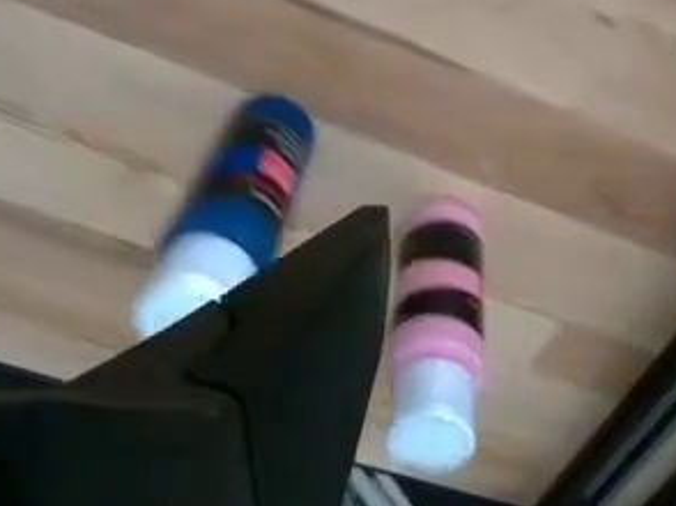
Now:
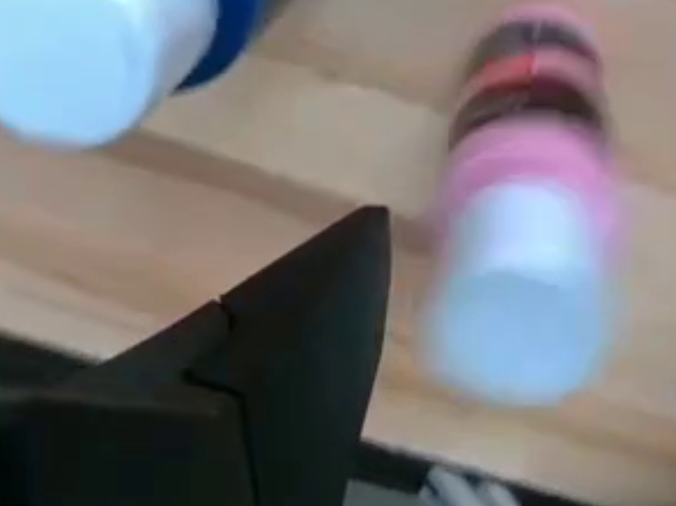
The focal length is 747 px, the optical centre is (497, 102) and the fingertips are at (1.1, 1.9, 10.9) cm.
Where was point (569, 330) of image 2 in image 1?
[458, 441]
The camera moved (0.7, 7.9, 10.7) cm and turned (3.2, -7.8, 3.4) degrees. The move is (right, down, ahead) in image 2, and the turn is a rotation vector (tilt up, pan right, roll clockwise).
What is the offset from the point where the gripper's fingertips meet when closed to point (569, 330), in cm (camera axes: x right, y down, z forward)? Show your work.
Match in image 1: (458, 441)
Lens distortion: small
Without the rotation = (458, 441) rotated by (-3.2, 7.8, -3.4) degrees = (582, 493)
Parallax in y = 493 - 330 = 163 px
Pixels from centre = 493 - 102 = 391 px
Depth = (focal length · move down - pixels from centre · move ahead) / parallax = (747 · 7.9 - 391 · 10.7) / 163 = (5901.3 - 4183.7) / 163 = 1717.6 / 163 = 10.5 cm
Right of the camera = (x - centre x) · depth / focal length = (569 - 497) · 10.5 / 747 = 1.0 cm
Down from the camera = (y - centre y) · depth / focal length = (330 - 102) · 10.5 / 747 = 3.2 cm
Offset = (right, down, depth) - fingertips = (1.0, 3.2, 10.5) - (1.1, 1.9, 10.9) = (-0.1, 1.3, -0.4) cm
Between the fingers? maybe
